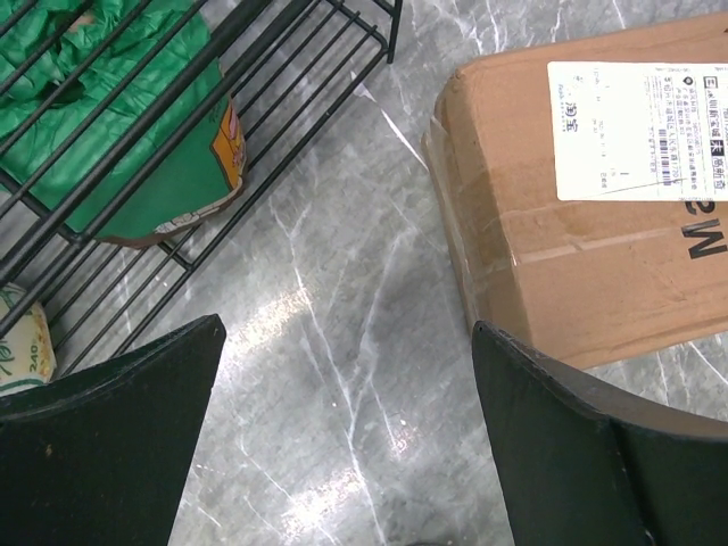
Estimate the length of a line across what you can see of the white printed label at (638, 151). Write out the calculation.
Actual size ≈ 7.3 cm
Edge pixels: (638, 64), (638, 199)
Size in pixels = 199 − 64 = 135 px
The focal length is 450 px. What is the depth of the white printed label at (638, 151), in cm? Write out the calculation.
Distance from the camera = focal length × actual size / size in pixels = 450 × 7.3 / 135 = 24.3 cm
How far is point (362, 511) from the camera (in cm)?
30.7
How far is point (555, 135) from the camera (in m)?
0.23
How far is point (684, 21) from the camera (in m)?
0.24
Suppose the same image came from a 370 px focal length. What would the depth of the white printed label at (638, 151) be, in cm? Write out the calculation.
Distance from the camera = focal length × actual size / size in pixels = 370 × 7.3 / 135 = 20.0 cm
